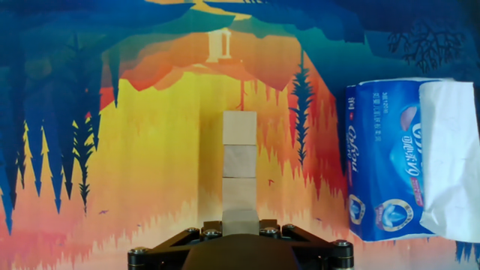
1. How wide is the tan block @ (238, 120) where the fingers would close on it?
A: 2.9 centimeters B: 6.1 centimeters C: 12.8 centimeters
A
2. Compared to 1.3 centimeters, is the small light-tan block @ (238, 187) wider?
A: No B: Yes
B
3. Kindly provide the distance between the tan block @ (238, 120) and the small light-tan block @ (238, 187).
A: 5.9 centimeters B: 2.8 centimeters C: 12.3 centimeters D: 1.3 centimeters
A
